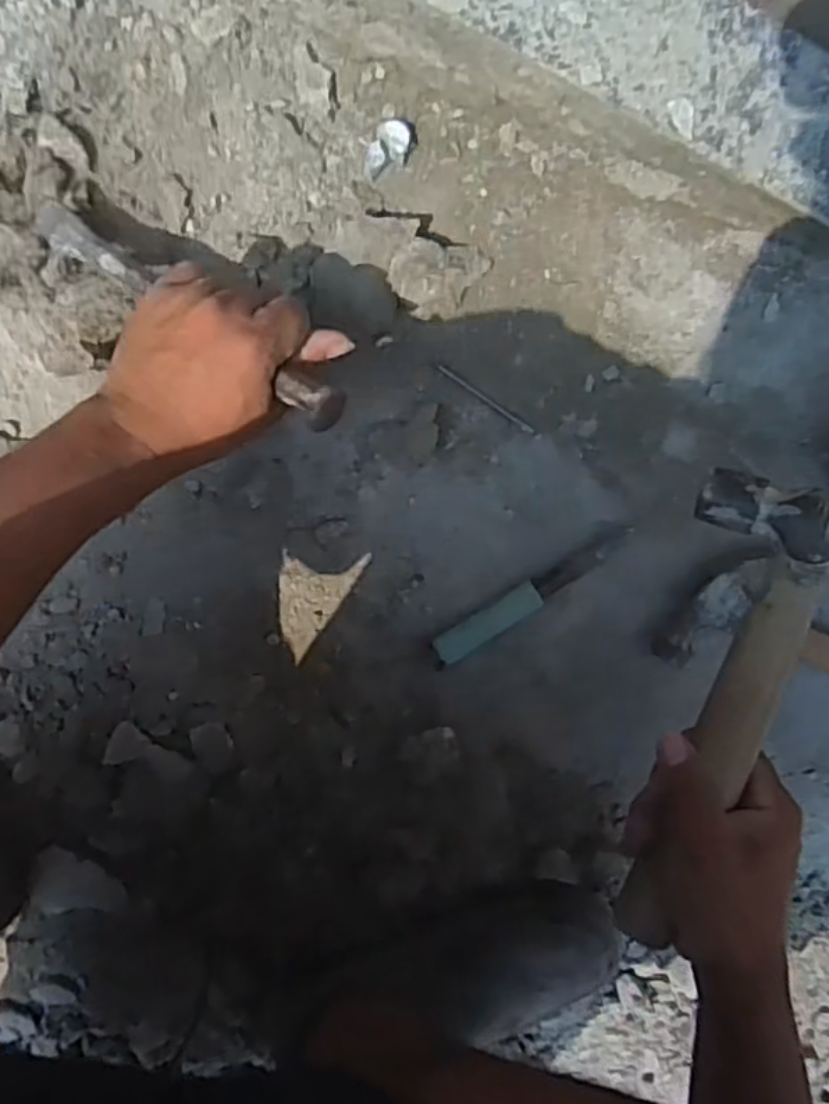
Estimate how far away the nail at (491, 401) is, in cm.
51.0
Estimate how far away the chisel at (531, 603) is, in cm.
53.4
